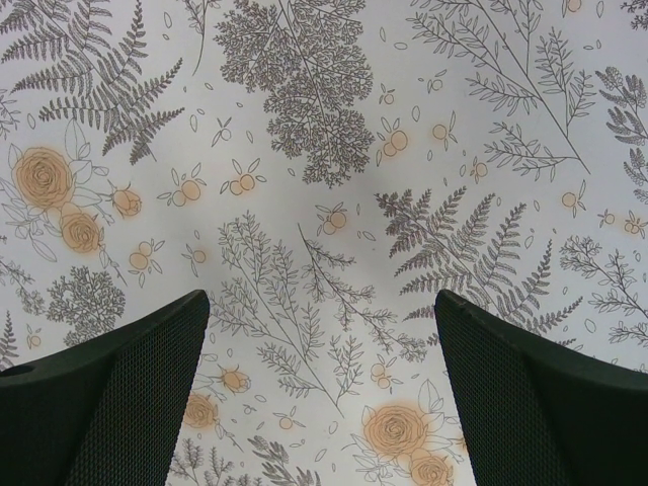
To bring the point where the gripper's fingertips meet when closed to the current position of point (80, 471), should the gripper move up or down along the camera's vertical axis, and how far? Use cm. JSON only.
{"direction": "down", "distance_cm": 2.3}

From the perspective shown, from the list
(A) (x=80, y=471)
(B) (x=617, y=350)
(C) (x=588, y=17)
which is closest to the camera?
(A) (x=80, y=471)

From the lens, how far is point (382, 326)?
0.855ft

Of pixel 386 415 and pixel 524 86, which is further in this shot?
pixel 386 415

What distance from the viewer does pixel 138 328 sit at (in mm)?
104

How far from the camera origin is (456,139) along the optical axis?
0.767ft

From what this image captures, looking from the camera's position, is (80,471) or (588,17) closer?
(80,471)

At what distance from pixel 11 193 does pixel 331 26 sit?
23.2 cm

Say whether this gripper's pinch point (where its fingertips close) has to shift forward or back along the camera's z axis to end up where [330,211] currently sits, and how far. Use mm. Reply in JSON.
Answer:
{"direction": "forward", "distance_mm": 98}

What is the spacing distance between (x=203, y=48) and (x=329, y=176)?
10.6 cm

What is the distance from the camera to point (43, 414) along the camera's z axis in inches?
2.48

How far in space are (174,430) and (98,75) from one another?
222 millimetres

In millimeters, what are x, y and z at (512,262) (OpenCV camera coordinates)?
(117, 10, 246)

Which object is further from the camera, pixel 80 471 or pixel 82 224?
pixel 82 224

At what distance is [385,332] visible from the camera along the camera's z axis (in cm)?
26.1

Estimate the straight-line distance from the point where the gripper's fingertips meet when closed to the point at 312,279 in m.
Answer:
0.108

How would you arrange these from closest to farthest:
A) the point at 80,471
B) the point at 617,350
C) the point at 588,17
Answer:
the point at 80,471 < the point at 588,17 < the point at 617,350

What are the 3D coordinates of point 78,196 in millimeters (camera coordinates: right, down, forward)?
(-160, -33, 257)

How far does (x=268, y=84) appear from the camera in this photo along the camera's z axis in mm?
235

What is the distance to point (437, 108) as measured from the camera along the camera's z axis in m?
0.231

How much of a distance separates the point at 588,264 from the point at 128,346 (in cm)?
25.8

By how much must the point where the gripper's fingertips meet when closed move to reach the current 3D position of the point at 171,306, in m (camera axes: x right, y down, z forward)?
(-0.047, -0.001, -0.025)

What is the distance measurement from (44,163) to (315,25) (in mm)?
192

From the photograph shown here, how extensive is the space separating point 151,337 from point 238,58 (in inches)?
7.42

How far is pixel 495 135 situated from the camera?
0.760 feet

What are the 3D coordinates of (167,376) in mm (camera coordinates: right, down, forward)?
(-44, 36, 111)

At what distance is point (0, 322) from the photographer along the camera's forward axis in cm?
27.9
